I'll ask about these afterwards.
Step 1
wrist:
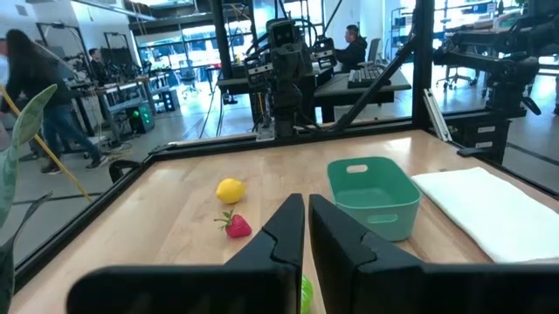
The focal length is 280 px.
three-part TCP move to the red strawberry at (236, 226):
Left 74 millimeters, down 164 millimeters, forward 238 millimeters
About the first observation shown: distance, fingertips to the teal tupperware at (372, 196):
360 millimeters
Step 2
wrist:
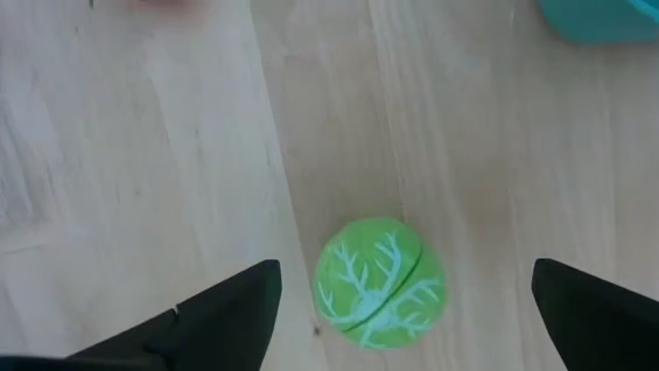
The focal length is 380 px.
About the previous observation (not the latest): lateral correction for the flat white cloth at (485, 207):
Right
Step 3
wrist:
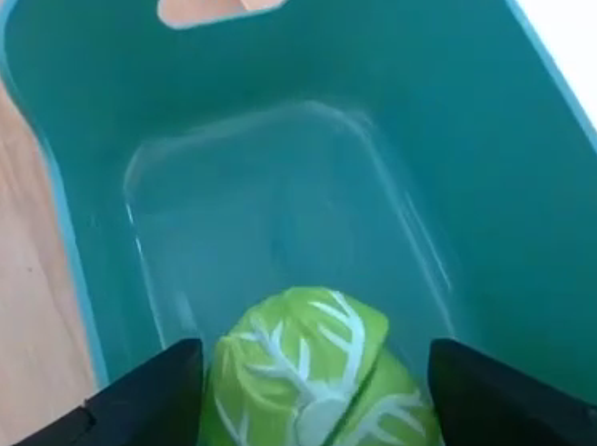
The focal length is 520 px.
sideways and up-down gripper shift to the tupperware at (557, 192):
Right 49 millimeters, up 35 millimeters
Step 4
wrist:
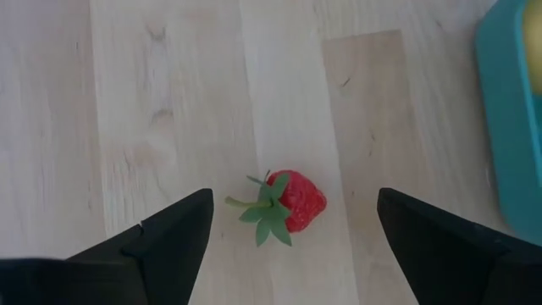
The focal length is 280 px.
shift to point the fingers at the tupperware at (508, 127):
Right 105 millimeters, up 23 millimeters
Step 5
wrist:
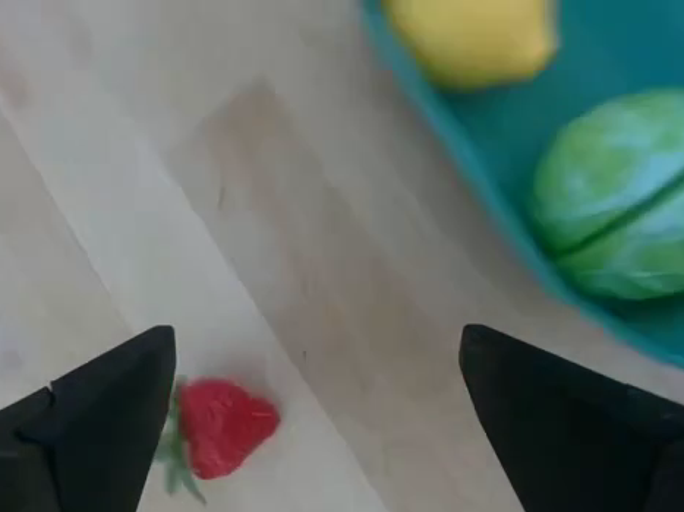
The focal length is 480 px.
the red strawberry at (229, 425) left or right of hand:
Left
